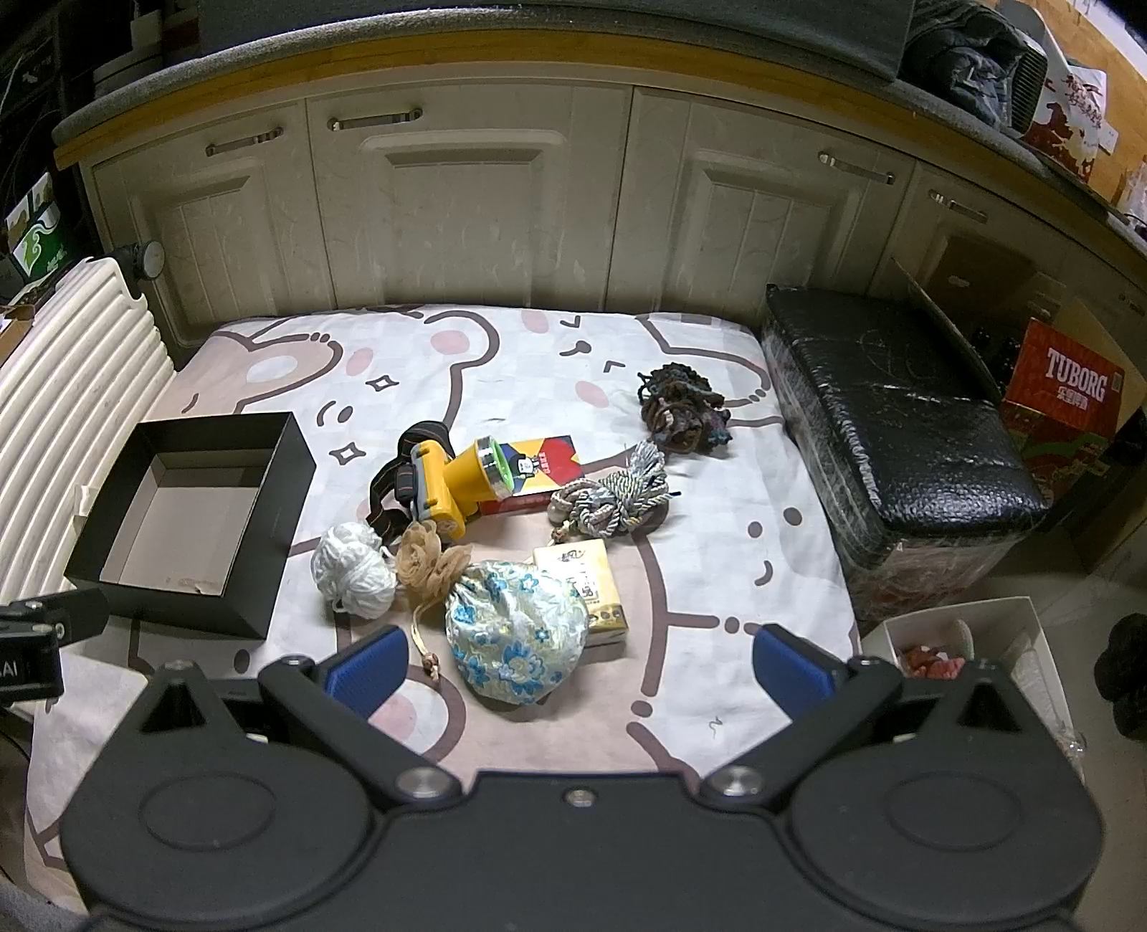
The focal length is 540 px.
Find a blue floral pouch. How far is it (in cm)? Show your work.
Position in the image: (515, 622)
Endpoints: (446, 610), (580, 655)
Span in pixels = sqrt((580 - 446)^2 + (655 - 610)^2) = 141 px
Physical span ≈ 9.5 cm
Depth = focal length * physical span / span in pixels = 540 * 9.5 / 141 = 36.4 cm
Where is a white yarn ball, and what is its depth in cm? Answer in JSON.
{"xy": [352, 571], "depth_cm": 34.0}
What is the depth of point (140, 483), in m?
0.39
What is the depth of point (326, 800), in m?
0.05
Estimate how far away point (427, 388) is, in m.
0.52
